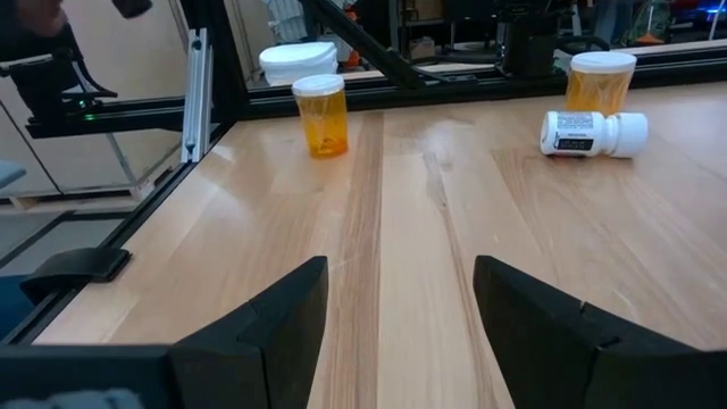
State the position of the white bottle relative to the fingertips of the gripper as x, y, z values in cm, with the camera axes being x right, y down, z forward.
(15.2, -7.3, 16.9)
